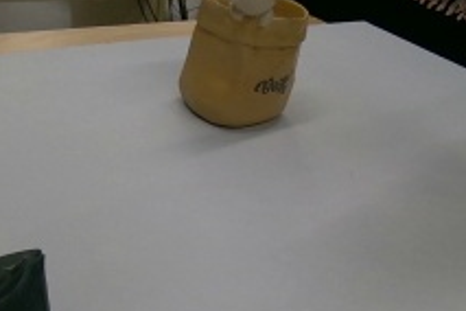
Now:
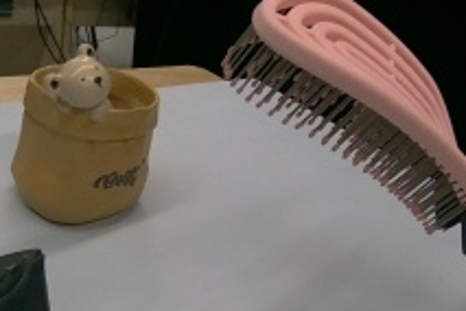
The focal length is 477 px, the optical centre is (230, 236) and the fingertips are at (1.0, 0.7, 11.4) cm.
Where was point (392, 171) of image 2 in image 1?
out of view
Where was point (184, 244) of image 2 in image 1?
[328, 146]
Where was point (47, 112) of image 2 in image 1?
[220, 22]
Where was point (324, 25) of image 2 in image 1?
out of view
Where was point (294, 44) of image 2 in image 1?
out of view
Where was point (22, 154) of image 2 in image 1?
[192, 66]
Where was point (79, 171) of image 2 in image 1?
[244, 76]
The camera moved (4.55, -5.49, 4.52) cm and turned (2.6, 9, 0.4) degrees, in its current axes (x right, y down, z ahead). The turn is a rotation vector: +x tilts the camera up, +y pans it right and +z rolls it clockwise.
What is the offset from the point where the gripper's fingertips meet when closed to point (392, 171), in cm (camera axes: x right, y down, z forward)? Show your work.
Match in image 1: out of view, so can't triangulate
Estimated depth ≈ 19.7 cm
Right of the camera = (x − centre x) × depth / focal length = (392 − 230) × 19.7 / 477 = 6.7 cm
Down from the camera = (y − centre y) × depth / focal length = (171 − 236) × 19.7 / 477 = -2.7 cm
Offset = (right, down, depth) − fingertips = (6.7, -2.7, 19.7) − (1.0, 0.7, 11.4) = (5.7, -3.4, 8.3) cm
Is that point where the fingertips would close? no
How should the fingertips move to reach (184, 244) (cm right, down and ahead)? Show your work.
Match in image 1: (328, 146)
Lens distortion: small
With the camera's turn undone = (328, 146) rotated by (-2.6, -9, -0.4) degrees = (251, 169)
Parallax in y = 169 − 244 = -75 px
Pixels from centre = 169 − 236 = -67 px
Depth = (focal length × move down − pixels from centre × move ahead) / parallax = (477 × (-5.49) − (-67) × 4.52) / (-75) = (-2618.73 − (-302.84)) / (-75) = -2315.89 / (-75) = 30.9 cm
Right of the camera = (x − centre x) × depth / focal length = (184 − 230) × 30.9 / 477 = -3.0 cm
Down from the camera = (y − centre y) × depth / focal length = (244 − 236) × 30.9 / 477 = 0.5 cm
Offset = (right, down, depth) − fingertips = (-3.0, 0.5, 30.9) − (1.0, 0.7, 11.4) = (-4.0, -0.2, 19.5) cm
Is that point where the fingertips would close? no
